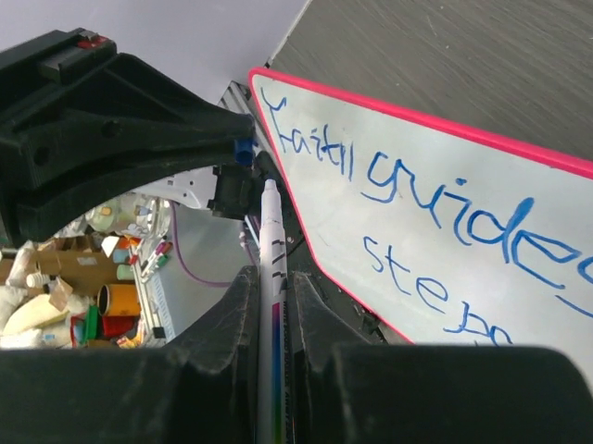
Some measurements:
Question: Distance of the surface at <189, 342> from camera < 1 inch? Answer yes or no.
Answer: No

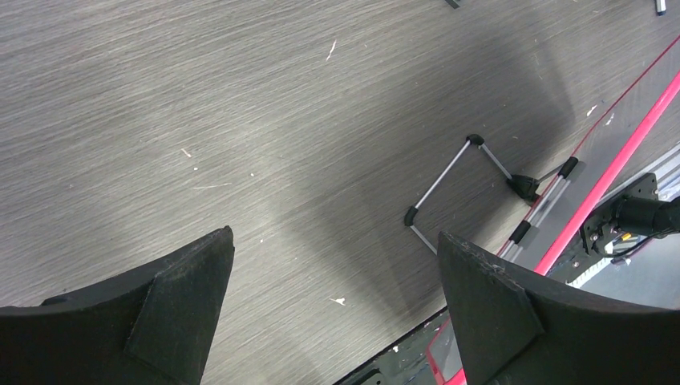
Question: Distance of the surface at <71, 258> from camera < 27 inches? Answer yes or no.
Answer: Yes

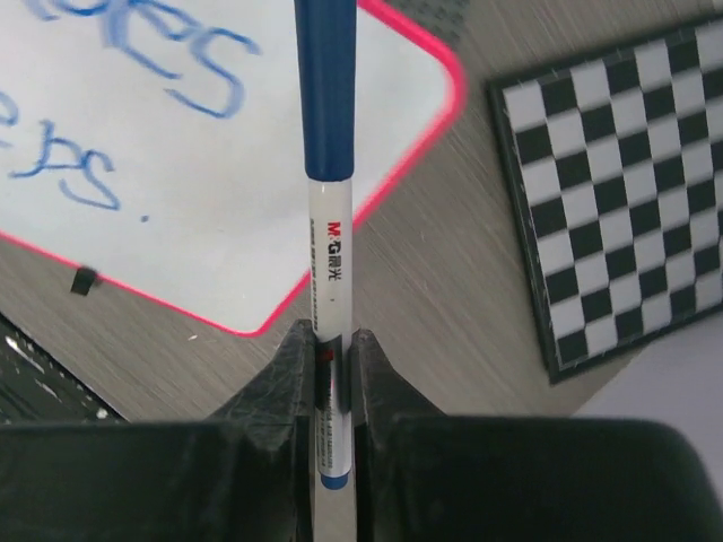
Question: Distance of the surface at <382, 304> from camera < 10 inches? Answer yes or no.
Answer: No

